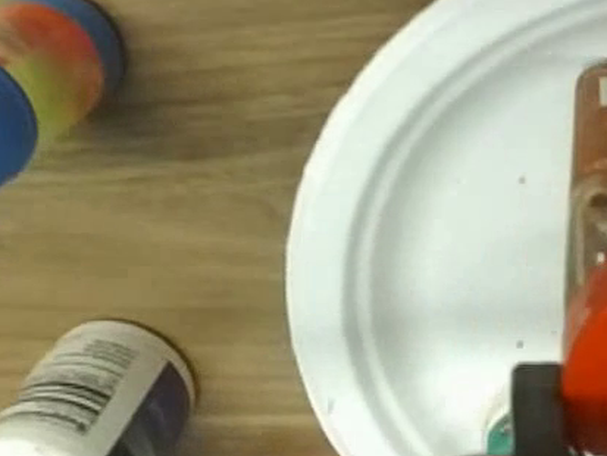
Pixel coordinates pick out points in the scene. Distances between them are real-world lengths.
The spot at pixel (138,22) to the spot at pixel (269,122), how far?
about 1.6 in
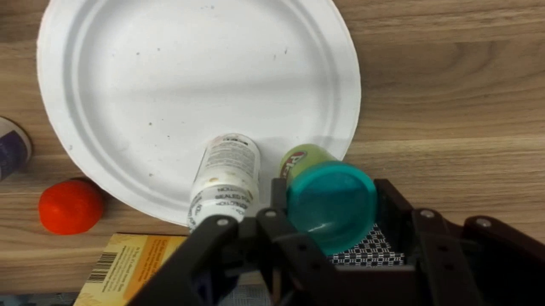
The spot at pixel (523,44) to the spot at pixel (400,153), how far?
about 4.4 in
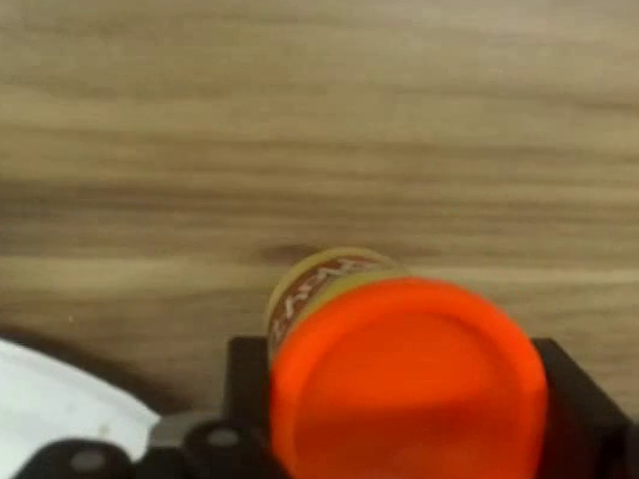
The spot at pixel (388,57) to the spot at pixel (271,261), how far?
about 2.2 in
